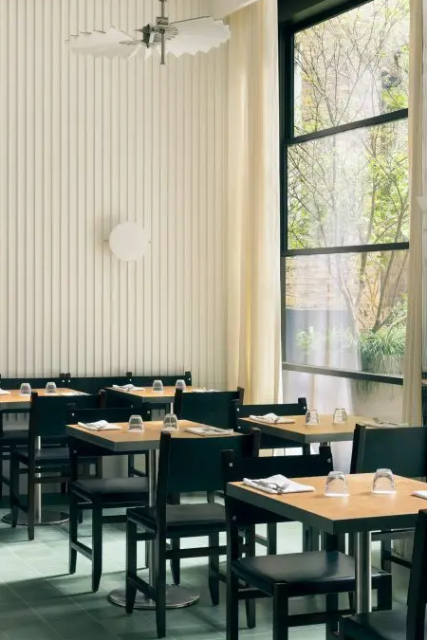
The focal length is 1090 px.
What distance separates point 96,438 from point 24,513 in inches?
94.1

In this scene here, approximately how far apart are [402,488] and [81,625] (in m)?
1.76

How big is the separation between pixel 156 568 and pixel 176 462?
582 millimetres

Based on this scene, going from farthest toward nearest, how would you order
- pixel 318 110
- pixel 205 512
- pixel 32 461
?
pixel 318 110, pixel 32 461, pixel 205 512

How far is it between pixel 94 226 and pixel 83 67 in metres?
1.26

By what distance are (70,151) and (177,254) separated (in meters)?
1.19

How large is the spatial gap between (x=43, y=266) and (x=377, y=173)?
2.81 meters

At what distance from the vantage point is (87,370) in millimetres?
8632

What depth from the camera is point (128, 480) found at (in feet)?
18.8

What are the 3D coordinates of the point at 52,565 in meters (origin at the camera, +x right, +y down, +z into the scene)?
(-0.88, 1.34, 6.07)

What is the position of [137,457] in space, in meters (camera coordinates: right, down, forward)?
(-0.60, 1.07, 8.58)

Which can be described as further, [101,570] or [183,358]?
[183,358]

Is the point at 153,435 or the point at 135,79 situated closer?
the point at 153,435

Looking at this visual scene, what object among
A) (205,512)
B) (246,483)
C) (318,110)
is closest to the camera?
(246,483)

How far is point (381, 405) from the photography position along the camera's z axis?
7.13 m

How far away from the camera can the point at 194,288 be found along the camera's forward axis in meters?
8.88

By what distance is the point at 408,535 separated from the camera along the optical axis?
4100 millimetres

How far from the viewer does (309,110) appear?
26.5ft

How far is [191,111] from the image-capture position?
8802mm

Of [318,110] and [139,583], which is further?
[318,110]

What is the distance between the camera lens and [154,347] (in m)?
8.80

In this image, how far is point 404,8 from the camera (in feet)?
22.8

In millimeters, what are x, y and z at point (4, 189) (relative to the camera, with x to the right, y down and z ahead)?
(-1620, -1014, 8411)
